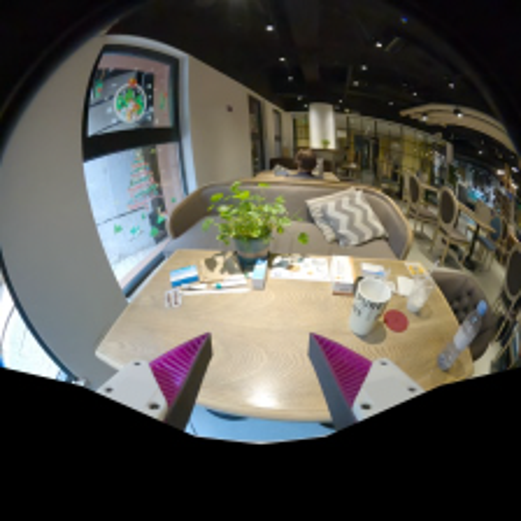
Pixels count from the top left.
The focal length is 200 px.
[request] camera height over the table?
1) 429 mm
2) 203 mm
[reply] 1
